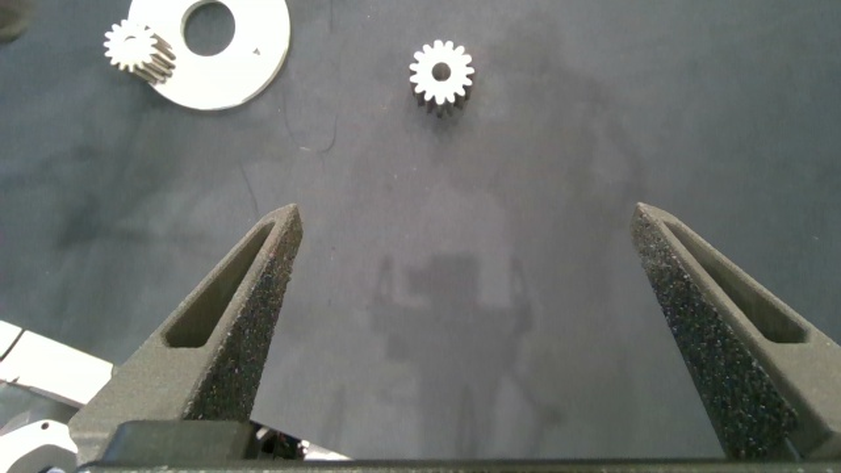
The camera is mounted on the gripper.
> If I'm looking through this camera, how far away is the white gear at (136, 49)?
33.2cm
